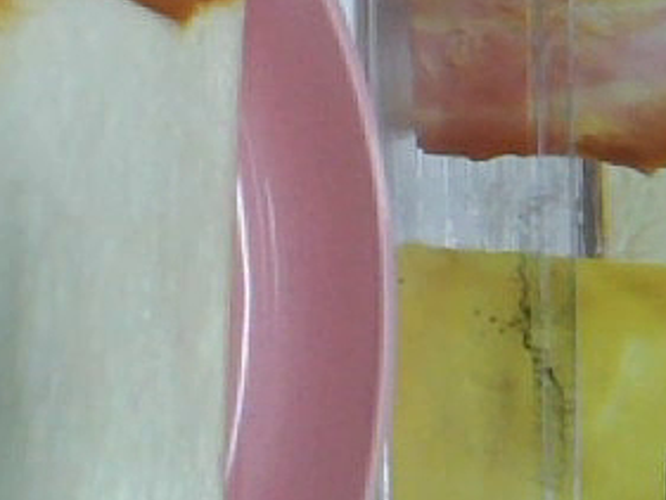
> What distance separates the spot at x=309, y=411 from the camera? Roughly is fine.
Maybe 22 cm.
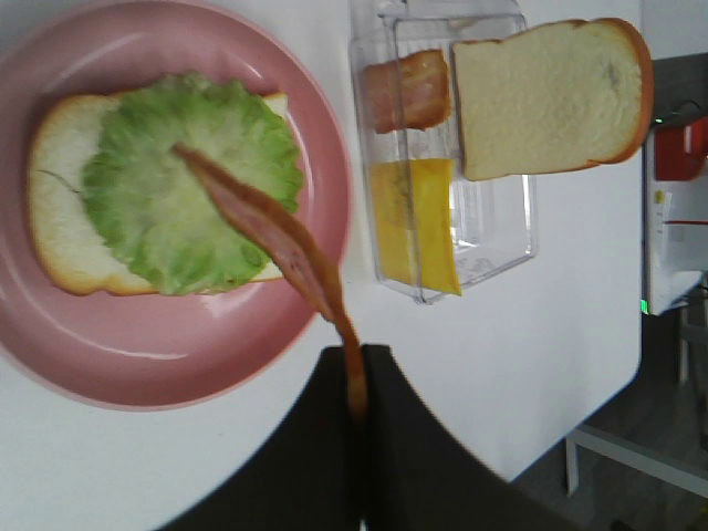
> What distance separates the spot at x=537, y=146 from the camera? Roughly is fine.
Maybe 39 cm.
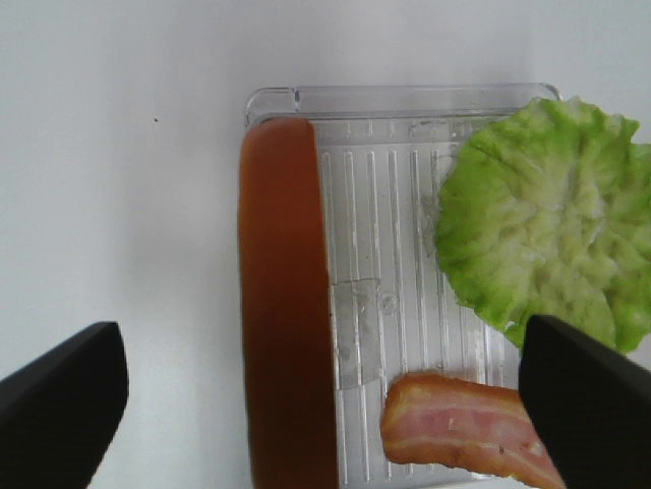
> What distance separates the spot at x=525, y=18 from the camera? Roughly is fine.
Maybe 26 cm.
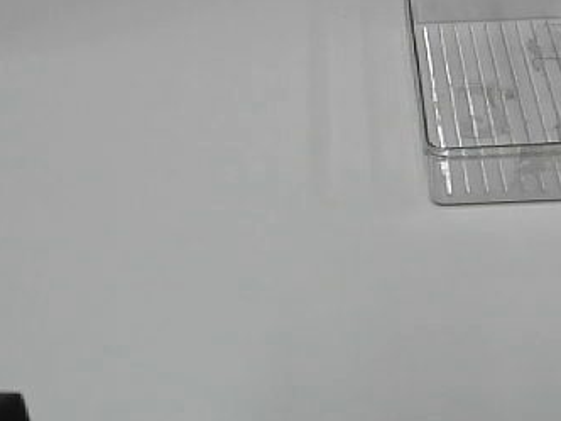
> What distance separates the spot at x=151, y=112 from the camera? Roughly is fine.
Maybe 55 cm.
